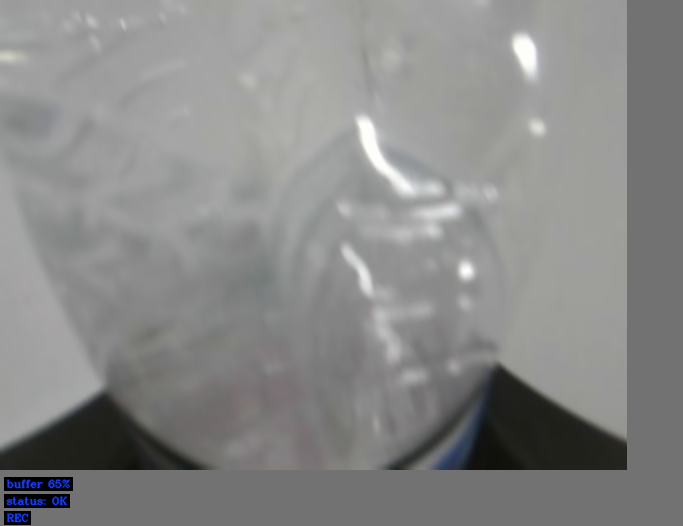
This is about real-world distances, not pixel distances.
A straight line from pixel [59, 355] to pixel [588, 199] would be 296 millimetres long.
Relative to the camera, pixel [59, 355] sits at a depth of 251 millimetres.
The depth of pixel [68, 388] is 260 millimetres.
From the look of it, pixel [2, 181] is 222 millimetres from the camera.
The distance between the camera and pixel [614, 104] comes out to 279 millimetres.
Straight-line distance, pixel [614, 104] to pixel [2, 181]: 323 millimetres.
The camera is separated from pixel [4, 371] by 236 millimetres.
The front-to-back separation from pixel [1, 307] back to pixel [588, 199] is 44 millimetres.
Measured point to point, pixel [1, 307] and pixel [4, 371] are 36 millimetres apart.
